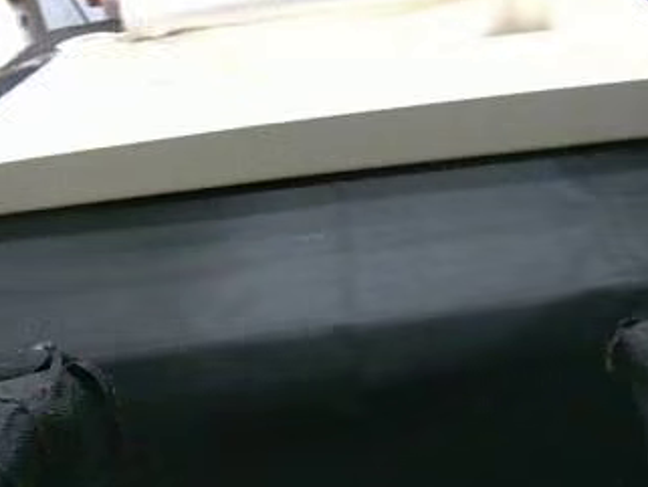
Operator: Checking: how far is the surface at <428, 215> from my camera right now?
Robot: approximately 0.42m
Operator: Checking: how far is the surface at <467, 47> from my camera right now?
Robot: approximately 0.66m
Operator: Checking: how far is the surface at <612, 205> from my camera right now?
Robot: approximately 0.40m
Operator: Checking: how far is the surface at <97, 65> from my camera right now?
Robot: approximately 0.76m
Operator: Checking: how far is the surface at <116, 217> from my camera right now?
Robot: approximately 0.50m
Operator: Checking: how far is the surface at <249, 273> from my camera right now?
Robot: approximately 0.40m
